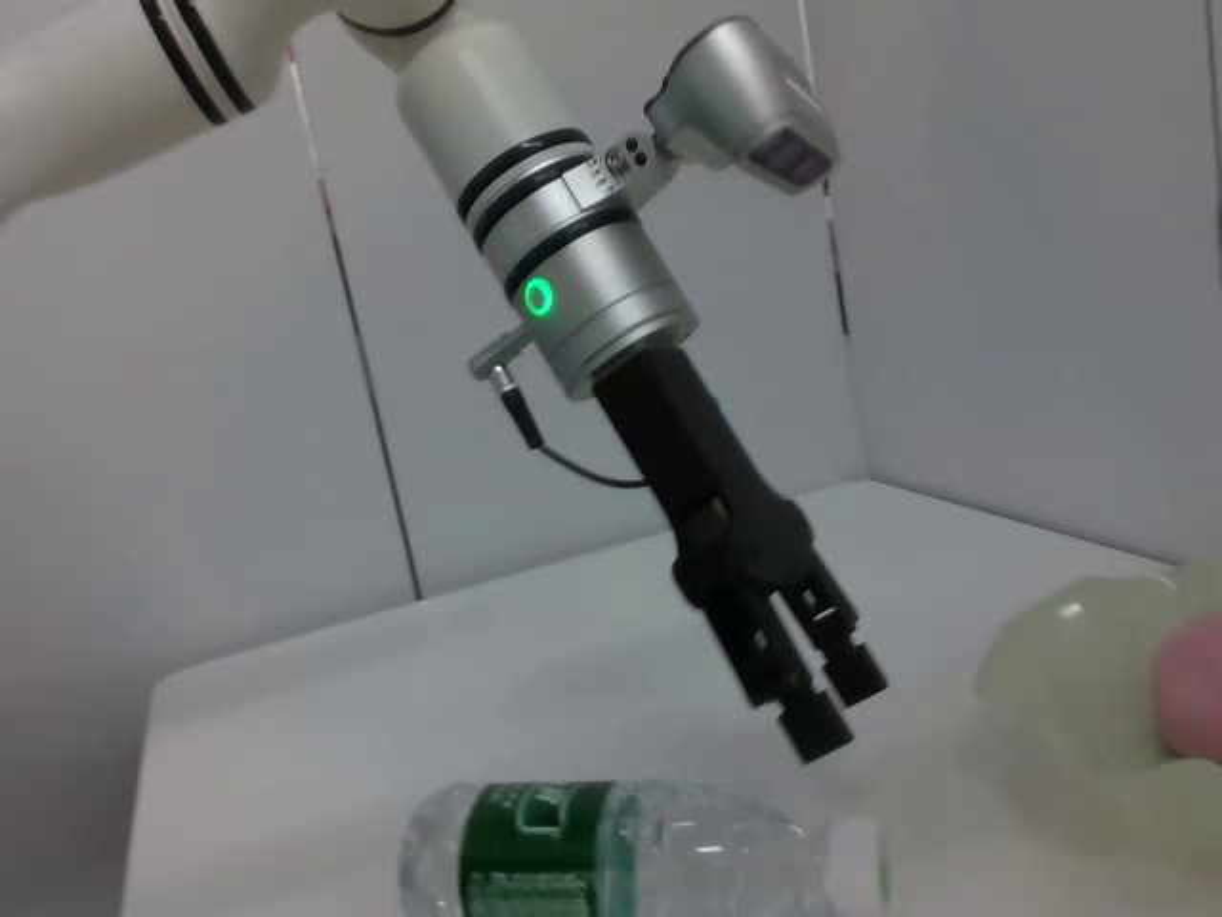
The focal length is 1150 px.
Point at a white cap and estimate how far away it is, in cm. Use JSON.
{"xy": [860, 870], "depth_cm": 39.5}
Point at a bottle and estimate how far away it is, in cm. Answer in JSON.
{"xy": [655, 849], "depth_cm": 41.2}
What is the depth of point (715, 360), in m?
0.956
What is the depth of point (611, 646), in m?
0.742
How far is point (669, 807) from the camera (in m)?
0.423
